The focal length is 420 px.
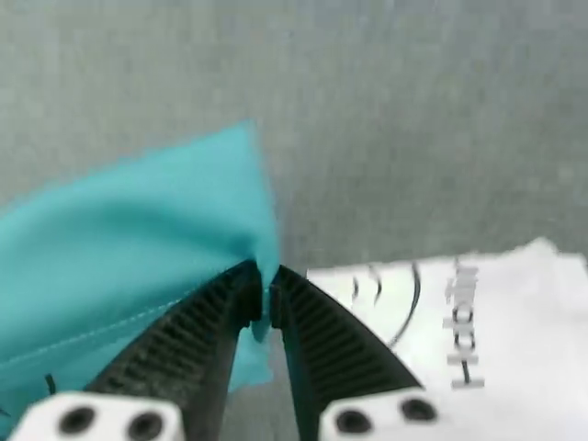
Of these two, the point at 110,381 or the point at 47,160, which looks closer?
the point at 110,381

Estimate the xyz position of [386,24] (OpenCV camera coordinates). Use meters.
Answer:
(0.072, -0.141, 0.308)

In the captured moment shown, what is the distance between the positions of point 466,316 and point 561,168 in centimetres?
12.4

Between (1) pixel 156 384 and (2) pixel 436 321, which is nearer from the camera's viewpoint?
(1) pixel 156 384

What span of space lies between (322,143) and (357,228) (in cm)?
6.5

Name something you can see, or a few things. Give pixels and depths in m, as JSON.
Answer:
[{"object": "folded white shirt", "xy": [459, 339], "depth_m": 0.265}]

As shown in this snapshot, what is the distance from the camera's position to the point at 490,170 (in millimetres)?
290

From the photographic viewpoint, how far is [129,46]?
1.021 ft

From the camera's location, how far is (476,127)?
29.5cm

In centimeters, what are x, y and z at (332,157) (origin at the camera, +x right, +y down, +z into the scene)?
(3.1, -4.1, 29.5)

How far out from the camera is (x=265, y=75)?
0.305 m

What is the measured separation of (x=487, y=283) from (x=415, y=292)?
0.048m

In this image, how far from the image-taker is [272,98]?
11.91 inches

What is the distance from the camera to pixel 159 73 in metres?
0.307

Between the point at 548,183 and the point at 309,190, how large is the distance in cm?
16.4

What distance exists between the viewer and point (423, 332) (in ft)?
0.875

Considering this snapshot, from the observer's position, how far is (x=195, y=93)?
0.997 feet

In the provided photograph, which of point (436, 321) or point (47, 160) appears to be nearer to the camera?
point (436, 321)
